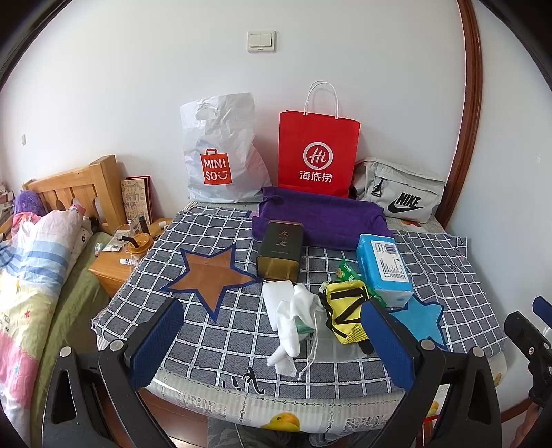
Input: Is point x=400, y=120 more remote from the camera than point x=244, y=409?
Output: yes
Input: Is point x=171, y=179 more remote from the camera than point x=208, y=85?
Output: yes
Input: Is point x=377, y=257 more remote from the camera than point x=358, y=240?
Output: no
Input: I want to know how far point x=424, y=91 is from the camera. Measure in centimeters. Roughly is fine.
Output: 47
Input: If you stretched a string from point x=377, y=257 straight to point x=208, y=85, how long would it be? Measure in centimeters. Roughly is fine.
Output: 72
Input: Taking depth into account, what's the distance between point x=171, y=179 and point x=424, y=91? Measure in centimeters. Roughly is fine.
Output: 105
